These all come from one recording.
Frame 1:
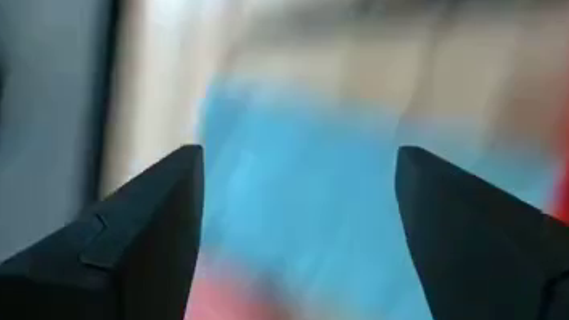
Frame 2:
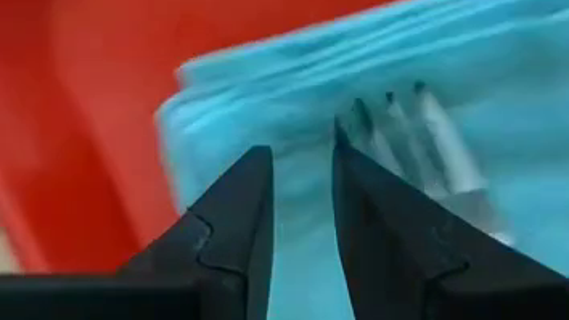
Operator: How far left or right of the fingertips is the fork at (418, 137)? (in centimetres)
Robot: The left/right gap between the gripper fingers and the fork at (418, 137) measures 2.4cm right.
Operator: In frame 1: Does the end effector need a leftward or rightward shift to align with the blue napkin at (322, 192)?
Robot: Measured against the claw, the blue napkin at (322, 192) lies right.
